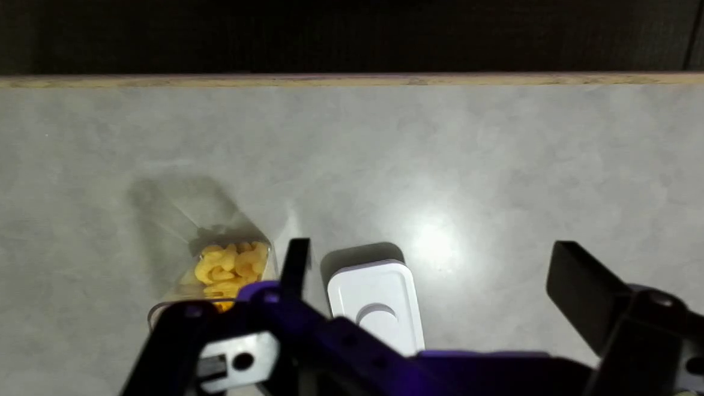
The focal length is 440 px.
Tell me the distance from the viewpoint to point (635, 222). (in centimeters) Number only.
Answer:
54.8
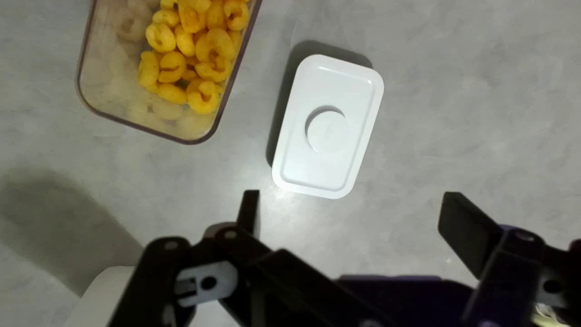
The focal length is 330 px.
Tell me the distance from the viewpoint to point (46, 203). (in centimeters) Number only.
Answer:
39.9
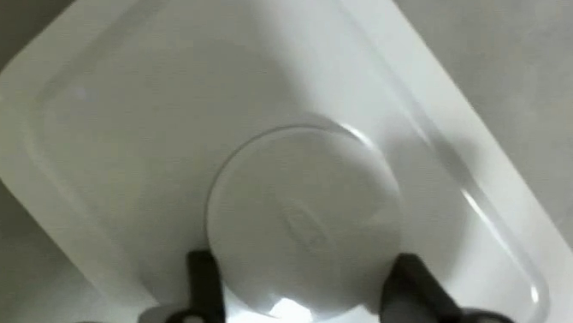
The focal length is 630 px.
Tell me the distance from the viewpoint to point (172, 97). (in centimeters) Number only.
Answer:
16.4
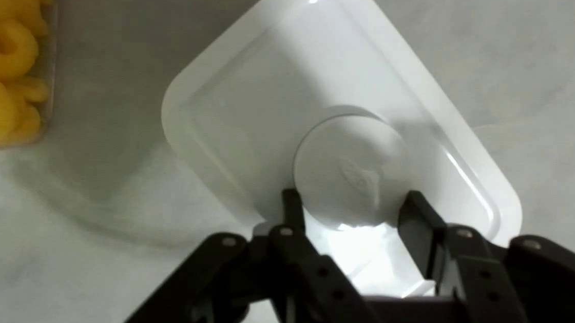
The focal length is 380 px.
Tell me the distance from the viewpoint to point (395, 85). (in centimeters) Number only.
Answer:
16.4
